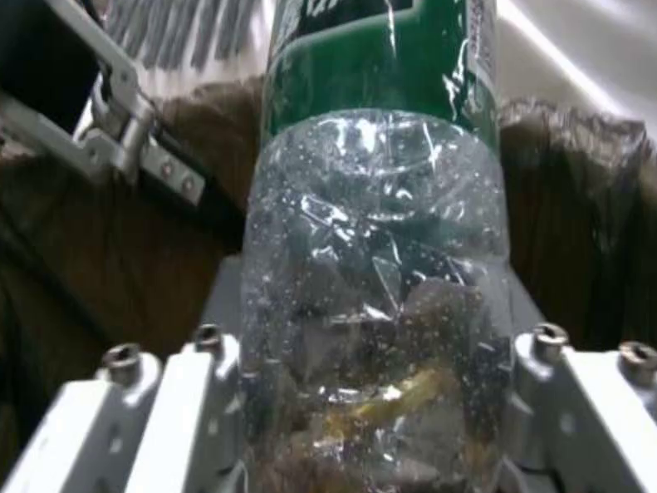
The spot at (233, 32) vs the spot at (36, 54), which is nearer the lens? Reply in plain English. Looks like the spot at (36, 54).
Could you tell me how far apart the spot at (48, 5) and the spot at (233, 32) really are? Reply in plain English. The distance is about 23.2cm.
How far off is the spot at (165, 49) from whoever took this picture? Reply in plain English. Approximately 50.7cm.
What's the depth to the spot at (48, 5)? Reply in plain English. I'd say 18.0cm.
